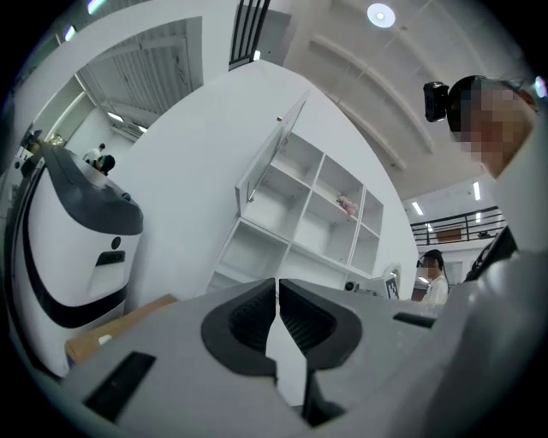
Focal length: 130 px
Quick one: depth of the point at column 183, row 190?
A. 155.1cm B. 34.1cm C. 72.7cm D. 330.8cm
C
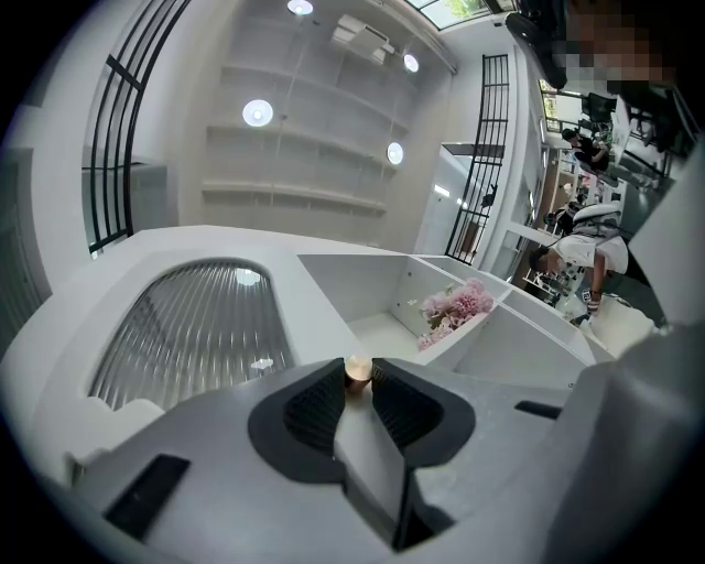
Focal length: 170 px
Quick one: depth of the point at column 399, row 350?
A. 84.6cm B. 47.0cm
B
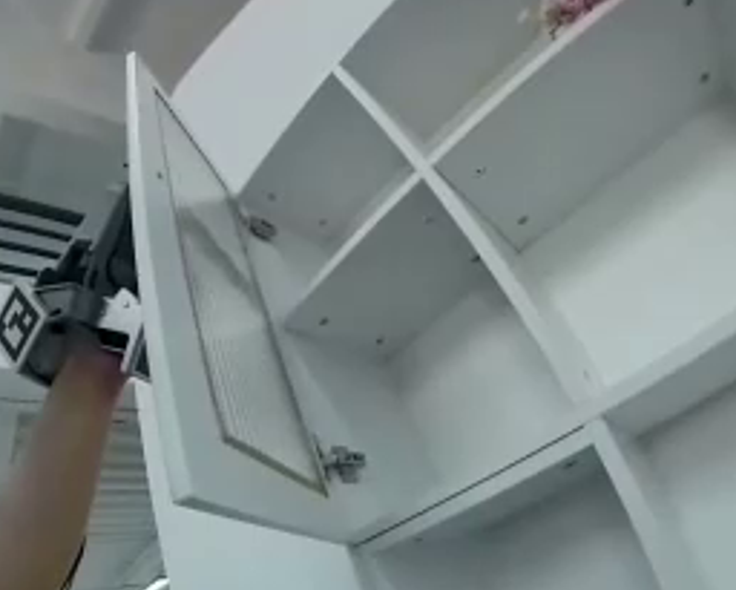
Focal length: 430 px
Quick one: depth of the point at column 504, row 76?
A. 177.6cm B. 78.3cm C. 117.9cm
B
